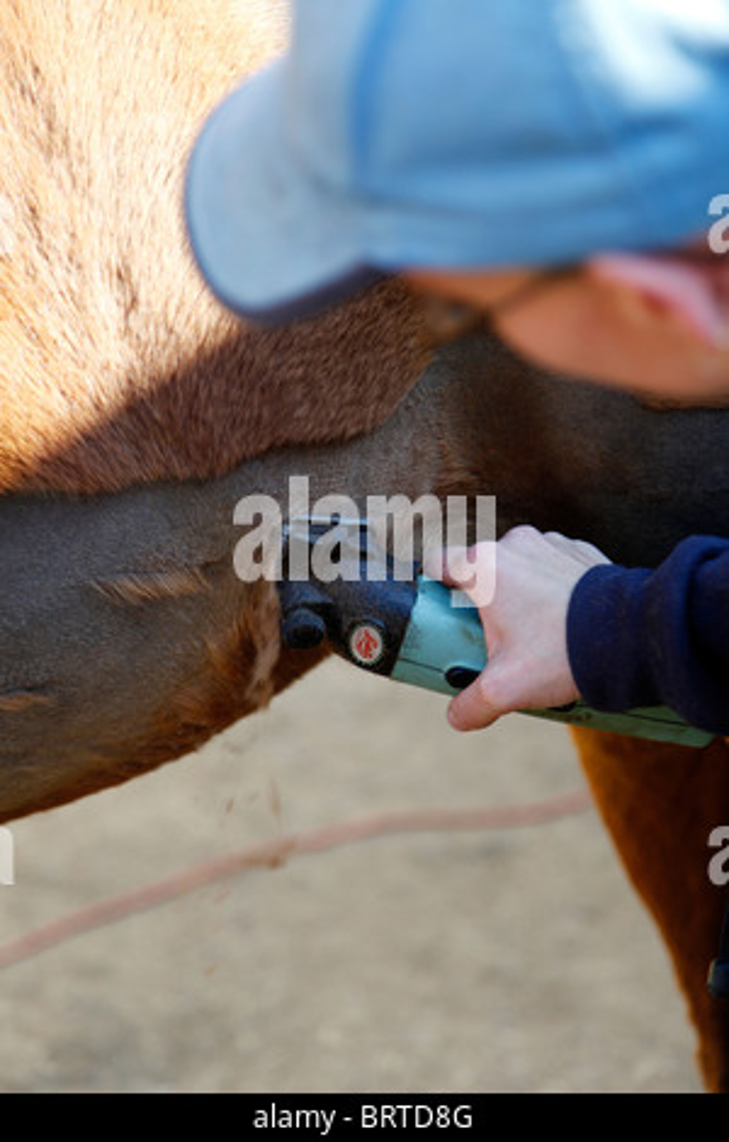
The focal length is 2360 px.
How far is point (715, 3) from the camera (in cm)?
91.6
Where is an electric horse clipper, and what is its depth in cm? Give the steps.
Position in the image: (411, 625)
Opposite edges: (285, 567), (703, 747)
Apparent size = sqrt((703 - 285)**2 + (747 - 567)**2) = 455 px
Physical size ~ 25.0 cm
Depth = focal length * physical size / apparent size = 2360 * 25.0 / 455 = 129.7 cm
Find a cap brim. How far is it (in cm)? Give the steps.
Position in the image: (266, 215)
Opposite edges: (224, 103), (304, 317)
Apparent size = sqrt((304 - 224)**2 + (317 - 103)**2) = 228 px
Physical size ~ 9.6 cm
Depth = focal length * physical size / apparent size = 2360 * 9.6 / 228 = 99.4 cm
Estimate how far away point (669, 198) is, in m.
0.907
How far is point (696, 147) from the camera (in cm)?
90.4
